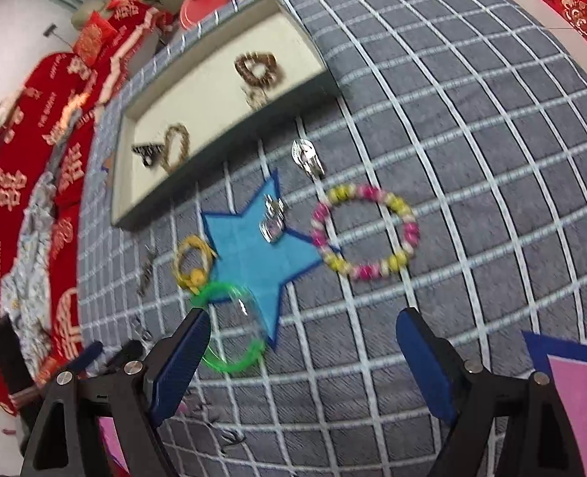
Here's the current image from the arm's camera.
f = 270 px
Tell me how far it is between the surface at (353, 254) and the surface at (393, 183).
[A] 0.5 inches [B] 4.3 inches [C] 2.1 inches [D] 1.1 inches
[C] 2.1 inches
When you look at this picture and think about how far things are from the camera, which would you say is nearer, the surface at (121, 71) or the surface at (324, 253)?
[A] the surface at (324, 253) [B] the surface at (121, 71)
[A] the surface at (324, 253)
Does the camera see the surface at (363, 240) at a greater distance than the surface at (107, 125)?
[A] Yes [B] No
[B] No
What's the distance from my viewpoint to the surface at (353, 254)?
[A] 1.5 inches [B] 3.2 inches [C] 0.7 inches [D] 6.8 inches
[D] 6.8 inches
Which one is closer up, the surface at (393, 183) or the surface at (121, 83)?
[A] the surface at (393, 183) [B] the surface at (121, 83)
[A] the surface at (393, 183)
